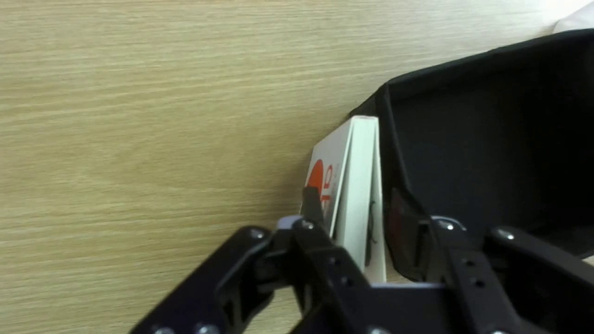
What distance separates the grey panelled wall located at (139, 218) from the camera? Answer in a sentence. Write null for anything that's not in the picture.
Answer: null
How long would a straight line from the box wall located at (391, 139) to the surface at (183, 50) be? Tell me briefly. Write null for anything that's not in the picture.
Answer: approx 17.4 cm
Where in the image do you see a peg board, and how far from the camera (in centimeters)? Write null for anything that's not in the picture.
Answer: null
